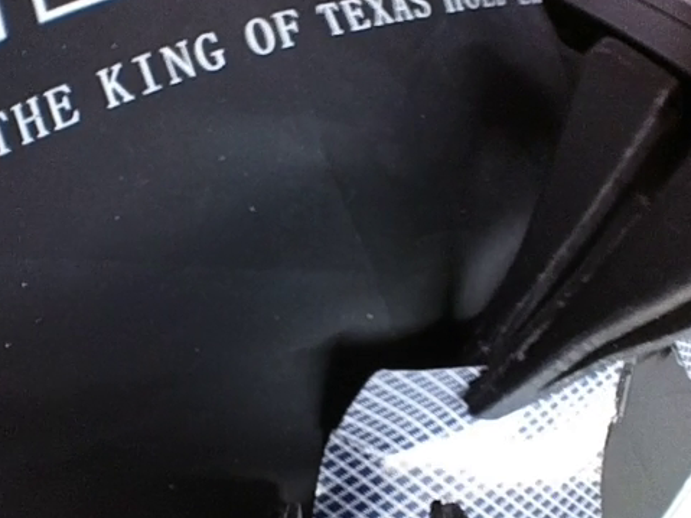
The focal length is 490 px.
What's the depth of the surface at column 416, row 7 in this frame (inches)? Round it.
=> 4 inches
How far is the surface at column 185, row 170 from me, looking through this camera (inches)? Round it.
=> 3 inches
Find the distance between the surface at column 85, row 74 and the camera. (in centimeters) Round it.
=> 7 centimeters
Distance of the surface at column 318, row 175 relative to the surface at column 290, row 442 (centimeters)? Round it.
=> 5 centimeters
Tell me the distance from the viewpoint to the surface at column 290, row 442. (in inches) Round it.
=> 4 inches
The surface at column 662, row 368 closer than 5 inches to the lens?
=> no
